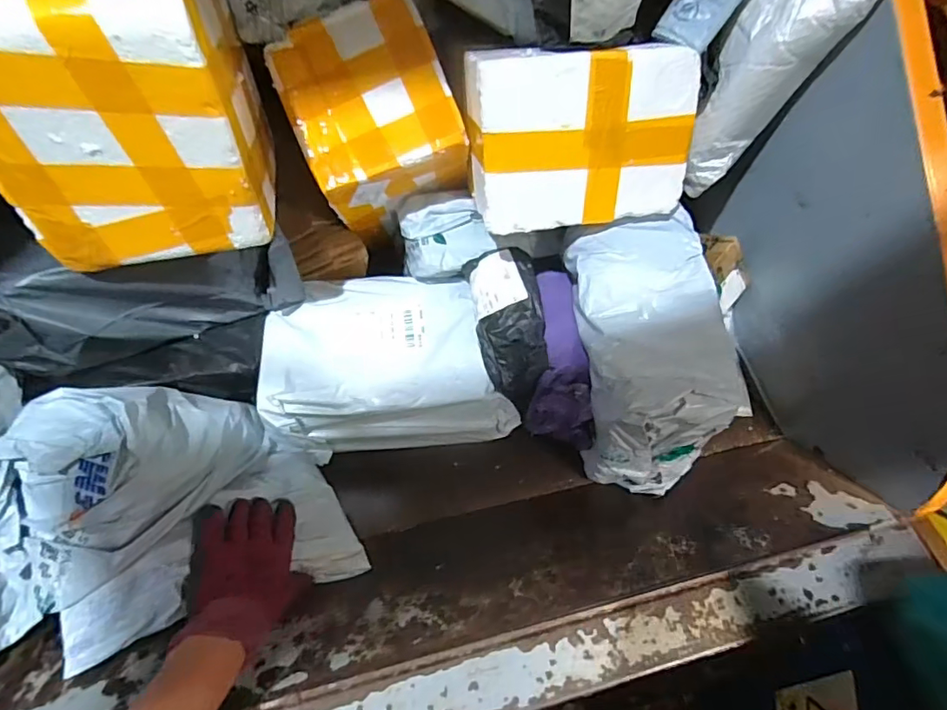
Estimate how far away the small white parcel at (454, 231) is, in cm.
69.5
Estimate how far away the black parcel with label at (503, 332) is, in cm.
66.7
